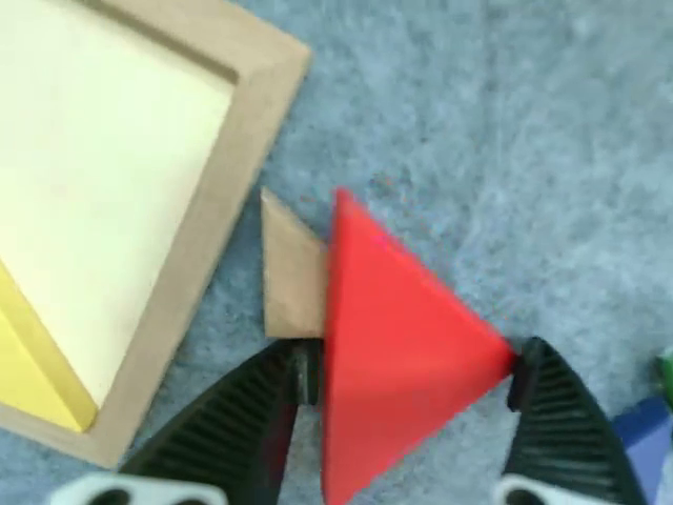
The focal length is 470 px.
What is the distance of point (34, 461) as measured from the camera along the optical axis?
13.9 centimetres

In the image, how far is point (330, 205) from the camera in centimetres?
10.5

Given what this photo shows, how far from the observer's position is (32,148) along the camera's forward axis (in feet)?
0.33

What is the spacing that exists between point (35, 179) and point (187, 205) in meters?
0.03

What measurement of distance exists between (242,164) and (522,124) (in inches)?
2.26

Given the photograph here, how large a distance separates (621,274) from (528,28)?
5.9 centimetres

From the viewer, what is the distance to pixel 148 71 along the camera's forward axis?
9.3 cm

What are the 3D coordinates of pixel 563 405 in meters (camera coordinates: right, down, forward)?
(0.041, 0.029, 0.092)

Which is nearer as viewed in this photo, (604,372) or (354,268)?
(354,268)

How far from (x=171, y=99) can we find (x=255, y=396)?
62 mm

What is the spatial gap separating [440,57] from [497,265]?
0.157 ft

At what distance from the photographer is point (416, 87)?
3.75 inches

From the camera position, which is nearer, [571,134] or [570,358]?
[571,134]

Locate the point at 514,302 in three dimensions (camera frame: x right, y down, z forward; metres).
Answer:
(0.040, 0.012, 0.114)

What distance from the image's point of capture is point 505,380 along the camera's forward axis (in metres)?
0.12

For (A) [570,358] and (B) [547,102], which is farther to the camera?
(A) [570,358]

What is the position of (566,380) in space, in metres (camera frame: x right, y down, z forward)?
(0.045, 0.026, 0.098)

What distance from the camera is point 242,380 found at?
98mm

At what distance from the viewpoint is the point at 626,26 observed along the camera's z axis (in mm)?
90

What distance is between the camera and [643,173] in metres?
0.10

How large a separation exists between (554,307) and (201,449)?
0.277ft
